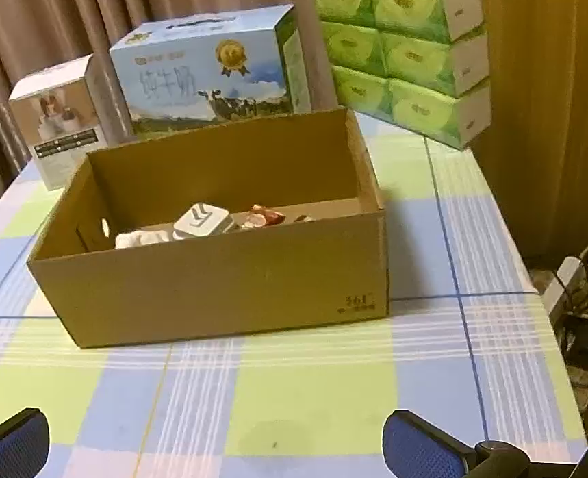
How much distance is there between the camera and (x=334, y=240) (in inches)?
17.22

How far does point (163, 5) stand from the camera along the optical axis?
149.5 centimetres

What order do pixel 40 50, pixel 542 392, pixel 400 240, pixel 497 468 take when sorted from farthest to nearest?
pixel 40 50 → pixel 400 240 → pixel 542 392 → pixel 497 468

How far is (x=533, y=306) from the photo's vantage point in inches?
19.24

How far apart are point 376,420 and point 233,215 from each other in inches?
13.70

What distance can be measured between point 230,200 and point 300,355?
0.841 ft

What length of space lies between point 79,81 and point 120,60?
0.238 feet

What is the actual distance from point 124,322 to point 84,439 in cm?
12.5

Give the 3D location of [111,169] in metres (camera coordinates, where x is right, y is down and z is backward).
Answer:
(-0.227, -0.091, -0.620)

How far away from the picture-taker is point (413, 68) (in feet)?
2.325

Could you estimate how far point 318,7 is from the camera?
2.542 feet

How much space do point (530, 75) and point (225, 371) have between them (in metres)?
0.730

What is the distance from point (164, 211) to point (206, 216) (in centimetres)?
7.5

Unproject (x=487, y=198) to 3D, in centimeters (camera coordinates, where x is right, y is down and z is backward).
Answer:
(25.1, -5.5, -63.3)

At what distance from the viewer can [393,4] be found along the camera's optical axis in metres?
0.656

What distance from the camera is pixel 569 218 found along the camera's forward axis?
1000 mm

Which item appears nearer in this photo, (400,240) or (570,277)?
(400,240)

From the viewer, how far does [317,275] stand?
0.462 m

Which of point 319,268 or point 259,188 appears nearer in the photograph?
point 319,268

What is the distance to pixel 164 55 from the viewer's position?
72.2 centimetres

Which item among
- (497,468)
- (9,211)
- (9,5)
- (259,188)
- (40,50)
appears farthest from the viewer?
(40,50)

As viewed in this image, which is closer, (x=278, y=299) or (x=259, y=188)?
(x=278, y=299)

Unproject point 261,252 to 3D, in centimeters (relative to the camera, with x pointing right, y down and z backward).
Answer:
(-2.7, 1.1, -44.1)
